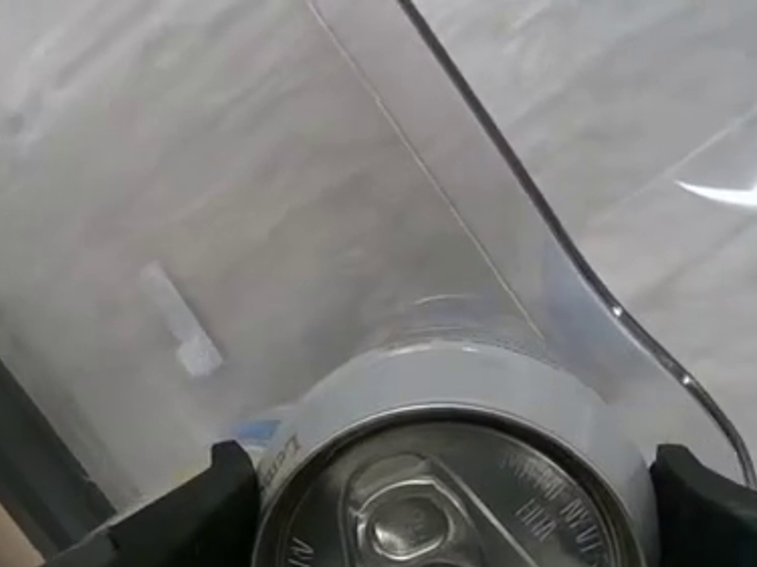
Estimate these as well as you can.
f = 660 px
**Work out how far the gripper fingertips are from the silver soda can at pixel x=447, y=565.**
About 0.6 inches

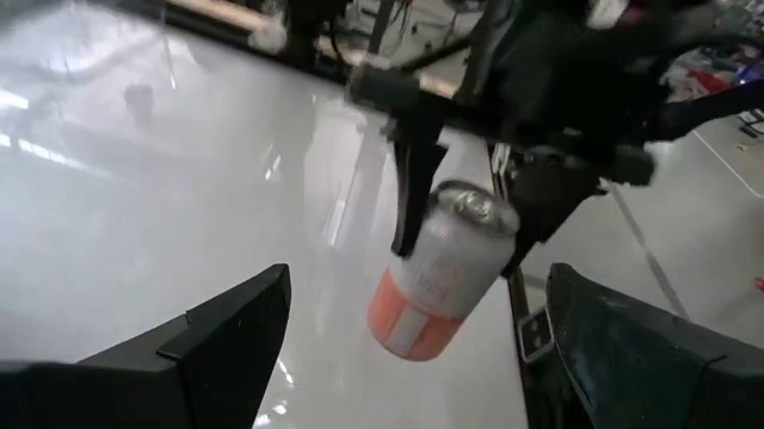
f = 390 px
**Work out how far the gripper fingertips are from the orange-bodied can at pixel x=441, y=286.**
About 4.9 inches

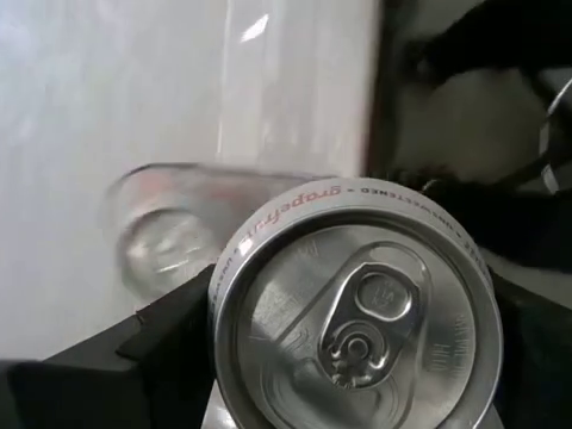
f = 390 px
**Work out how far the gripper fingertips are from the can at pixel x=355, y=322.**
About 1.1 inches

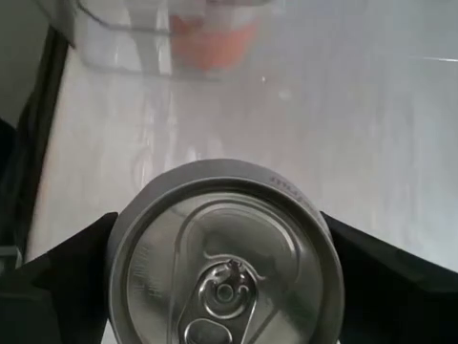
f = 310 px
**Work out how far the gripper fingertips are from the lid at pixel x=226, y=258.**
About 1.2 inches

